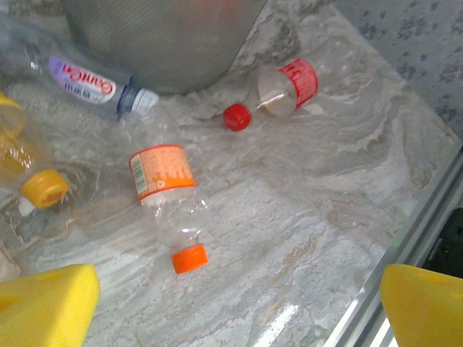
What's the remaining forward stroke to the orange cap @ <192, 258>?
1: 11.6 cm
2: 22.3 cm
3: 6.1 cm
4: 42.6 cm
1
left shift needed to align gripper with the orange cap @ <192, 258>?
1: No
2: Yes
2
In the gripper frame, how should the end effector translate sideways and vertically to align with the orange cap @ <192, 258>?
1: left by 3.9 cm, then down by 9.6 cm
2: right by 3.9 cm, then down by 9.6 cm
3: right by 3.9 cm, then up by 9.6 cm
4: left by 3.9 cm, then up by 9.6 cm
1
